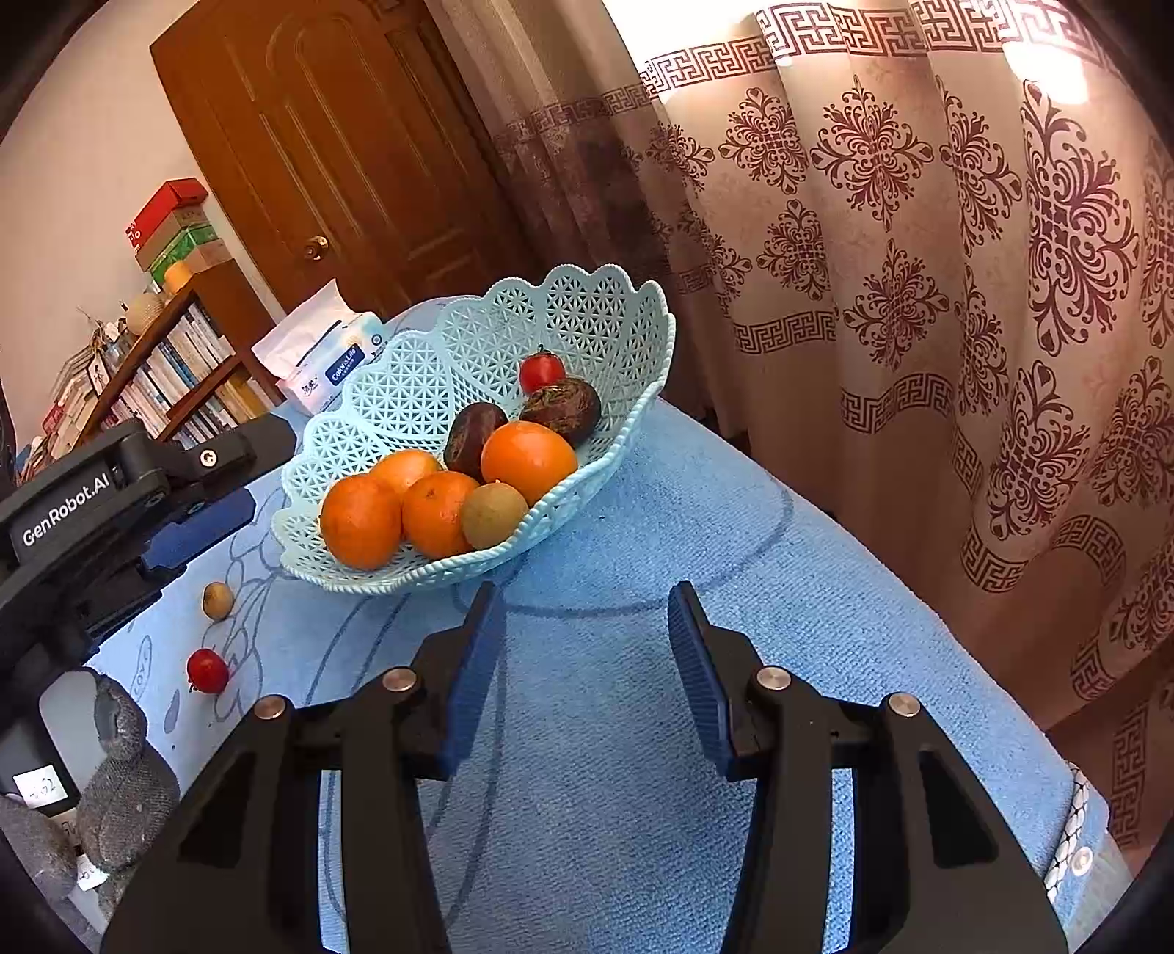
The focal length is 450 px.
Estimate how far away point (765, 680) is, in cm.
7.3
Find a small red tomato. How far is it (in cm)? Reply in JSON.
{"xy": [541, 373], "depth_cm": 23.5}
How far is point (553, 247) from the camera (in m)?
0.901
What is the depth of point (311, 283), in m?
1.067
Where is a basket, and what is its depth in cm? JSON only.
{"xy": [588, 323], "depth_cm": 24.3}
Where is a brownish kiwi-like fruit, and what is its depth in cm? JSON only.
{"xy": [494, 516], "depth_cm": 16.1}
